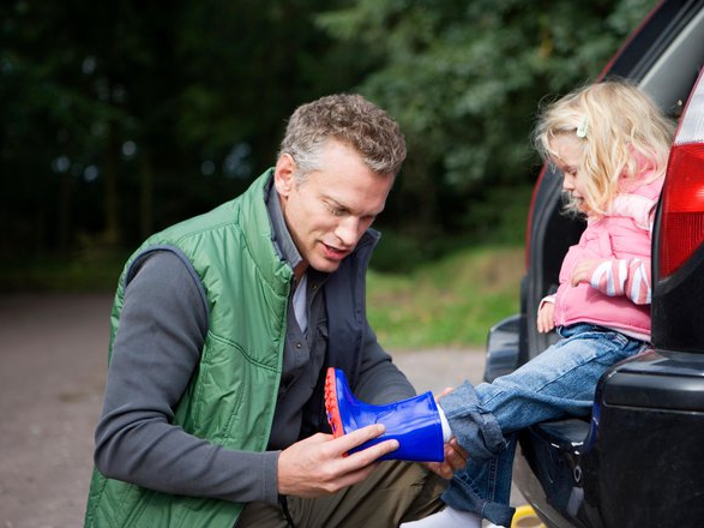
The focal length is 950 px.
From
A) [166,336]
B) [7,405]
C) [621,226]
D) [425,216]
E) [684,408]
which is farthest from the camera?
[425,216]

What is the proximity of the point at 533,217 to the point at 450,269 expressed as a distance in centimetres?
1028

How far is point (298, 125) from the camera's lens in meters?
2.47

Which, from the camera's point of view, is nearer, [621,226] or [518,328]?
[621,226]

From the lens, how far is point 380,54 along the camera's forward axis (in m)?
17.7

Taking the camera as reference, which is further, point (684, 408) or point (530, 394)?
point (530, 394)

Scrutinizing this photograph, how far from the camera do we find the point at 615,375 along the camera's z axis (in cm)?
188

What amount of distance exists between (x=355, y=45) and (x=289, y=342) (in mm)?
17416

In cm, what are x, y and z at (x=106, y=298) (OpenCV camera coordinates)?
(-390, 54, 1515)

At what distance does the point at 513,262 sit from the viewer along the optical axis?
490 inches

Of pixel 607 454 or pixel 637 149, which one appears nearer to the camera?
pixel 607 454

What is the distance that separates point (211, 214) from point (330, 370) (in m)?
0.52

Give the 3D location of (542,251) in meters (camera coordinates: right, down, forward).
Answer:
(0.61, -0.04, 3.02)

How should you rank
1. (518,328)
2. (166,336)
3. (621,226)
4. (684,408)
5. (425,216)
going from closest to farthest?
(684,408) < (166,336) < (621,226) < (518,328) < (425,216)

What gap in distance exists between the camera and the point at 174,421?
2.27m

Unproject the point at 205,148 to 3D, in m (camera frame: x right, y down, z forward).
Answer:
(-3.39, -2.68, 22.10)

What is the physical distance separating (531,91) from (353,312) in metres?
8.97

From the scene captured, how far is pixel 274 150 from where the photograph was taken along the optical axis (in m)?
22.4

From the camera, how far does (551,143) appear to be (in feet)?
9.01

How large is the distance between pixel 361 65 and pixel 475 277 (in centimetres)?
815

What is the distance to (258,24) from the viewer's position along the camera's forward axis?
21.7m

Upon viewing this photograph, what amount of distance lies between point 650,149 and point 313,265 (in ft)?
3.24

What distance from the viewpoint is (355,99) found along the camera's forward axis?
8.34ft
